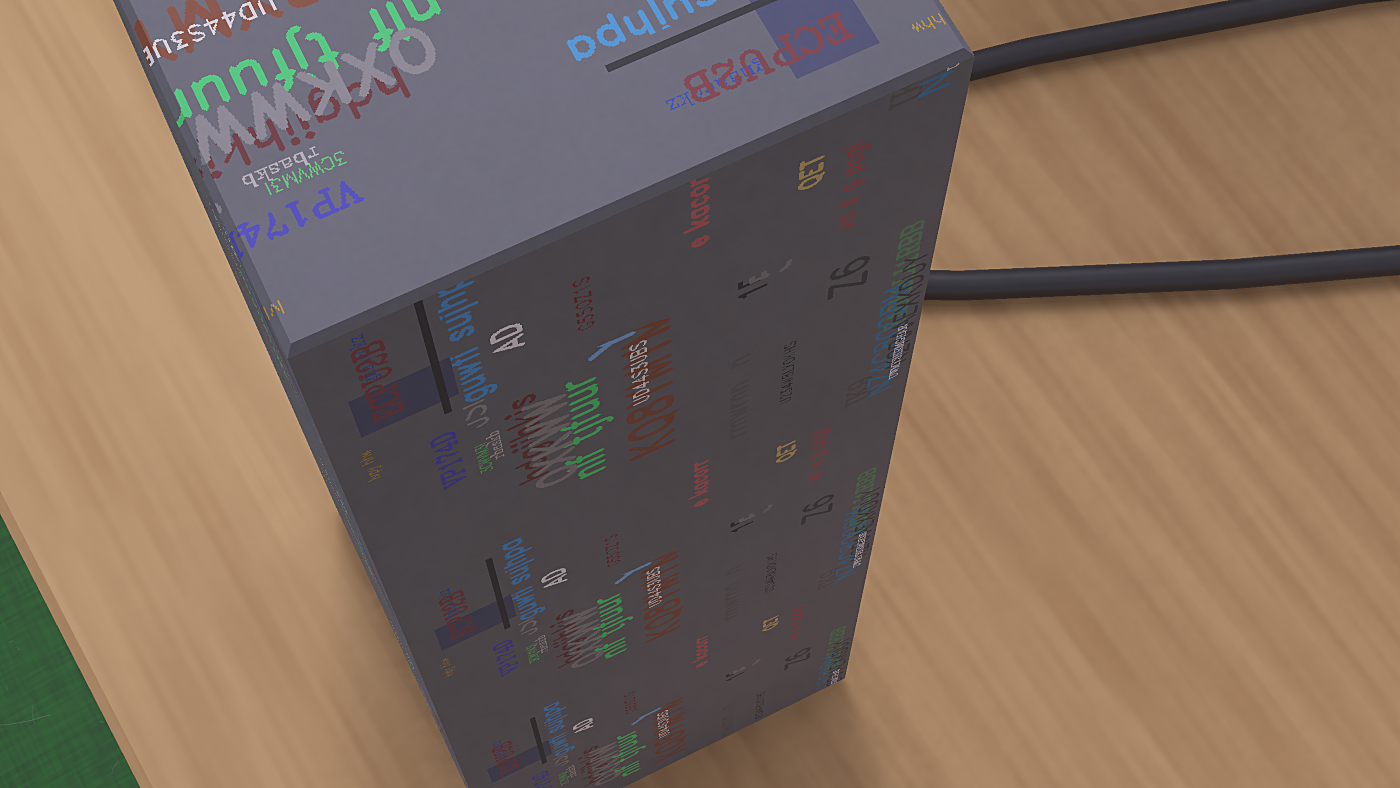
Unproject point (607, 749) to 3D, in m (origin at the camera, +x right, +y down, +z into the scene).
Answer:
(-0.014, 0.056, 0.341)

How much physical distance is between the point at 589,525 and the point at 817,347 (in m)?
0.04

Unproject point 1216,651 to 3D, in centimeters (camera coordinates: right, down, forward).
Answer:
(8.9, 4.5, 37.8)

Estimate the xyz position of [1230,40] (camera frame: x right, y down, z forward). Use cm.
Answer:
(10.4, -6.9, 42.7)

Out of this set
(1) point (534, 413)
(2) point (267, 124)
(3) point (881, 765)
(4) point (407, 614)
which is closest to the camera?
(2) point (267, 124)

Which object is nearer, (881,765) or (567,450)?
(567,450)

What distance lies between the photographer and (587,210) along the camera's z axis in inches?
7.38

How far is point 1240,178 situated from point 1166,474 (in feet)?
0.21

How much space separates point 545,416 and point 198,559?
0.603 ft

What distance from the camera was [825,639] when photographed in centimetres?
34.6

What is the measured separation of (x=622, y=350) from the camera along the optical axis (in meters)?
0.21

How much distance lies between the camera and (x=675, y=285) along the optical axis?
20.6 centimetres

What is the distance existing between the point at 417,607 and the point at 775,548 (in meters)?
0.06

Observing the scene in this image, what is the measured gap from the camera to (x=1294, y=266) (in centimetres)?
40.1

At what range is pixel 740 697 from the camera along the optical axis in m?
0.35

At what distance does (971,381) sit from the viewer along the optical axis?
1.307ft

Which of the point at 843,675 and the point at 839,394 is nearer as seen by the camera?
the point at 839,394

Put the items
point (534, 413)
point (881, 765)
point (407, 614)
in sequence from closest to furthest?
point (534, 413), point (407, 614), point (881, 765)

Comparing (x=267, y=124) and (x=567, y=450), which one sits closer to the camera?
(x=267, y=124)

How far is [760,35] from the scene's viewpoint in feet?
0.64

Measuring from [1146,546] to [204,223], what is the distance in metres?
0.18

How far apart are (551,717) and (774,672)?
50 mm

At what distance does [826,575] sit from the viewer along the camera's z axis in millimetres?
315
